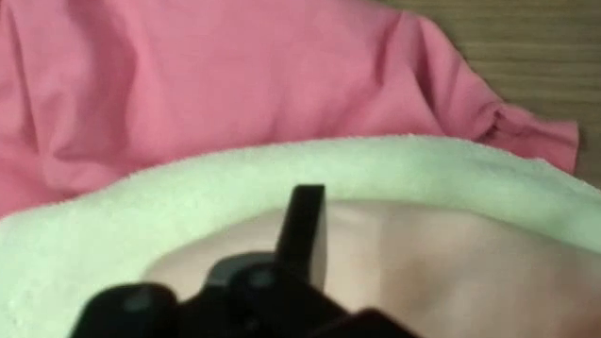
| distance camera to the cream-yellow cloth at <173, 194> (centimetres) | 25 |
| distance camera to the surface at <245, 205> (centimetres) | 24 |
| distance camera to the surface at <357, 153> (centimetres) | 24 |
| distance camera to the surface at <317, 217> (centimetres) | 14 |
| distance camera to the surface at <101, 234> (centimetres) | 26 |
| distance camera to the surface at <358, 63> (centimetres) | 28 |
